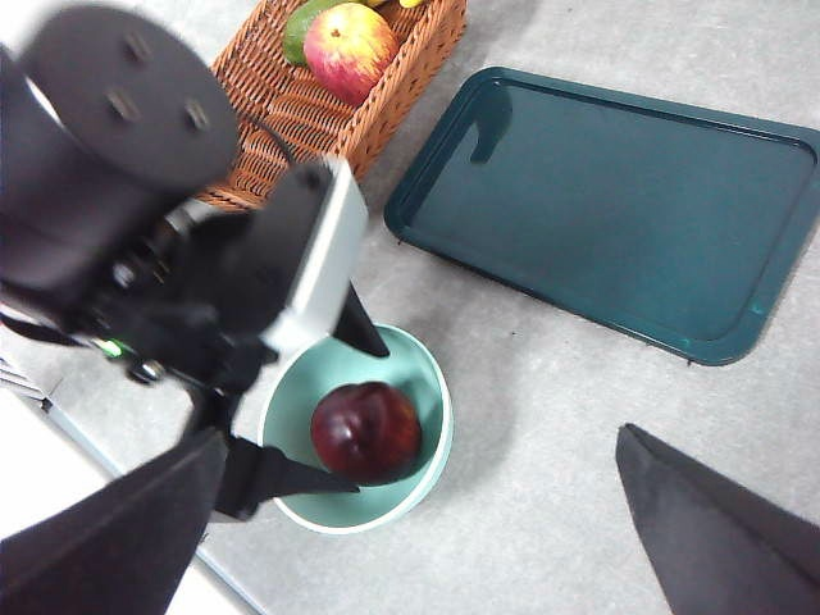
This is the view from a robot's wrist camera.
If the robot picked up the dark teal rectangular tray seen at column 650, row 217, which horizontal direction would it need to carry it to reach the bowl seen at column 328, row 365?
1: left 2: right
Answer:
1
Which horizontal direction does the glossy maroon plum seen at column 365, row 429 take toward the dark teal rectangular tray seen at column 650, row 217 in this image, right or left?
1: right 2: left
Answer:
1
The dark teal rectangular tray seen at column 650, row 217 stays where it is. Does the glossy maroon plum seen at column 365, row 429 need to move up or down in the image to get there?
1: up 2: down
Answer:
1
Say whether the bowl seen at column 328, row 365 appears up or down from the dark teal rectangular tray seen at column 650, row 217 in the image.
1: up 2: down
Answer:
2
